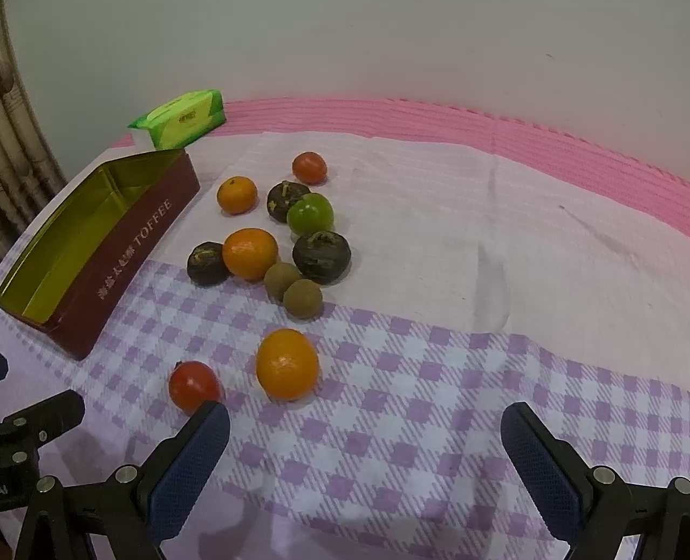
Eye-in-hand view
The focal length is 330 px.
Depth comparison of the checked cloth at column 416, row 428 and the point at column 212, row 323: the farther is the point at column 212, row 323.
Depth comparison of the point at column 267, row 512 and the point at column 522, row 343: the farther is the point at column 522, row 343.
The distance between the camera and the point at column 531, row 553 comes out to 10.3 centimetres.
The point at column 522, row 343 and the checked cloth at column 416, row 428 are 8.3 centimetres apart.
